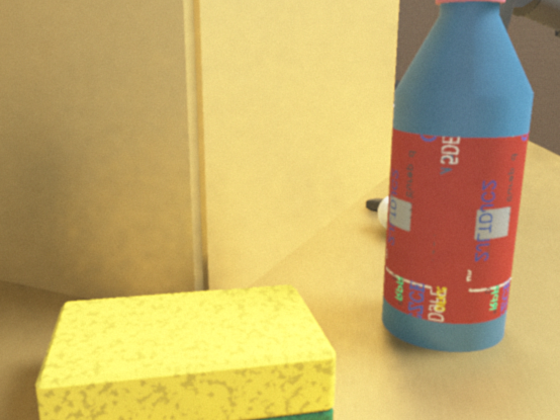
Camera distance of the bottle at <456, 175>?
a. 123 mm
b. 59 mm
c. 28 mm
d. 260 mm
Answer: d.
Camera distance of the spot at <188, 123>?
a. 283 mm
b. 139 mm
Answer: a.
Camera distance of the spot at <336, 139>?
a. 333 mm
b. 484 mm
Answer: b.
